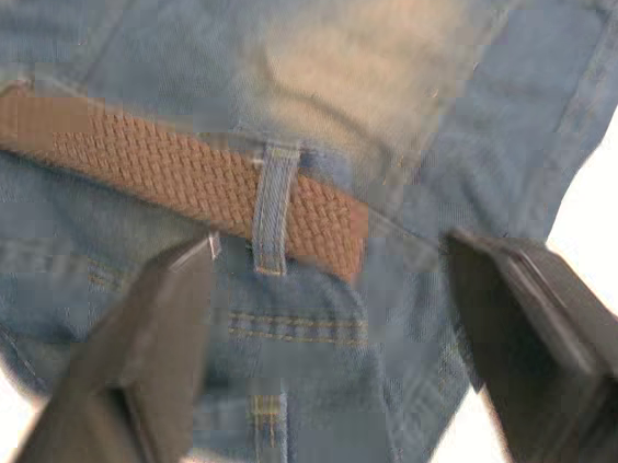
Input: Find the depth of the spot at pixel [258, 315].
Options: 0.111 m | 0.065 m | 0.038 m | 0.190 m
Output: 0.190 m
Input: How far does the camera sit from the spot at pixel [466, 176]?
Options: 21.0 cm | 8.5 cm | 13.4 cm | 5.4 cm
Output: 21.0 cm
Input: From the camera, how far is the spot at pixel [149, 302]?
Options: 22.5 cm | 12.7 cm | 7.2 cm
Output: 7.2 cm
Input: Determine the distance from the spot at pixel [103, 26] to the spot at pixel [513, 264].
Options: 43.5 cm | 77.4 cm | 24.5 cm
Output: 24.5 cm
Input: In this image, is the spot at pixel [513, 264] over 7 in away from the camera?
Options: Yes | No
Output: No
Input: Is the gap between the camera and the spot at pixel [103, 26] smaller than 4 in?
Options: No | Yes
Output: No
